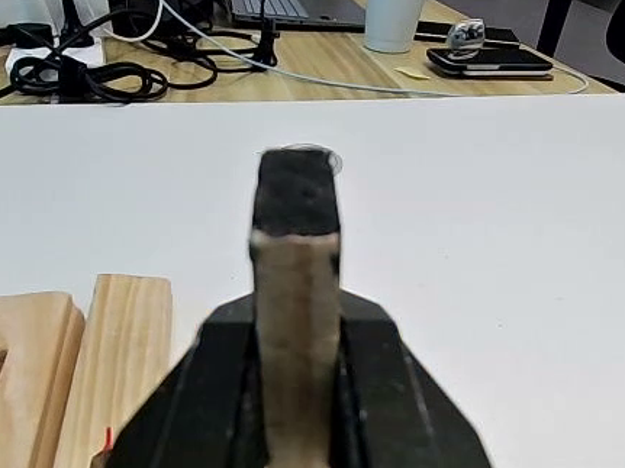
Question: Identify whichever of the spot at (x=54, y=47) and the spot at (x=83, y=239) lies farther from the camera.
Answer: The spot at (x=54, y=47), it's more distant.

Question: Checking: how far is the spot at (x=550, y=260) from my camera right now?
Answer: Roughly 294 mm.

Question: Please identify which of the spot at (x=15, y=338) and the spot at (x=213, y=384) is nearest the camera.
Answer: Should be the spot at (x=213, y=384).

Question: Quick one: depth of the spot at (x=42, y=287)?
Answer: Roughly 235 mm.

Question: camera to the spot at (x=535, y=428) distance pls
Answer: It's roughly 197 mm from the lens.

